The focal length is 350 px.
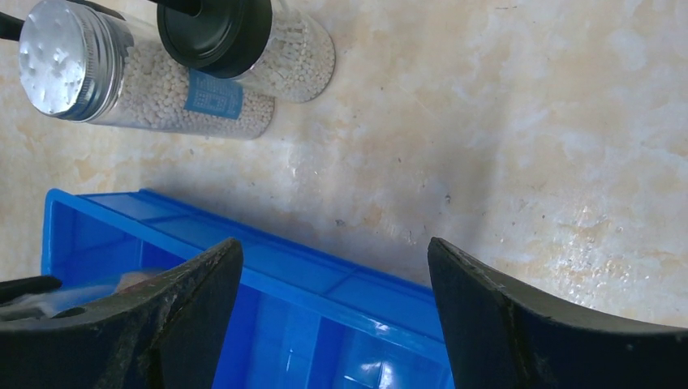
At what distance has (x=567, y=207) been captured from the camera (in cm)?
21.8

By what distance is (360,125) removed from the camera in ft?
0.88

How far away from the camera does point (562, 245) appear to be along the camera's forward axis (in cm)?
22.1

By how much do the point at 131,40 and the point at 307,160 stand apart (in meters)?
0.14

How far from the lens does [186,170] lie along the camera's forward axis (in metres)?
0.34

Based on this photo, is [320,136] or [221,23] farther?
[320,136]

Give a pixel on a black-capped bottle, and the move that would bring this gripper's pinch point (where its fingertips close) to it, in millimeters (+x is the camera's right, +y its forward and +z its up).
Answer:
[215, 27], offset (-62, 30, 107)

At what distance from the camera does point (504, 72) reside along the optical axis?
22.7 cm

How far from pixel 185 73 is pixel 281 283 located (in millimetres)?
139

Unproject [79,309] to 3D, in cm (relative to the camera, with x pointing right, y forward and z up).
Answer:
(-5.9, 7.7, -2.5)

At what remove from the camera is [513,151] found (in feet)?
0.75

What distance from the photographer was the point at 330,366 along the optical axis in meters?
0.28

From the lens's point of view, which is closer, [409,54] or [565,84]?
[565,84]

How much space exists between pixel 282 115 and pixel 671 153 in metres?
0.26

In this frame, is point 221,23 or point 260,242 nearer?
point 221,23

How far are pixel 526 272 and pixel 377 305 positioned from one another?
105 mm

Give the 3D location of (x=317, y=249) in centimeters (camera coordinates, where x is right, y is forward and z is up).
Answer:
(-2.2, 29.0, -4.3)

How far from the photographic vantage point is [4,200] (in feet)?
1.56
